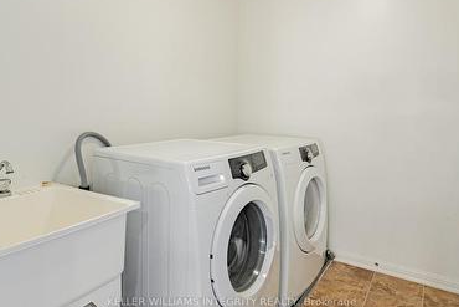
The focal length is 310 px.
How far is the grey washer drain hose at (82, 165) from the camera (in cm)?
153.3
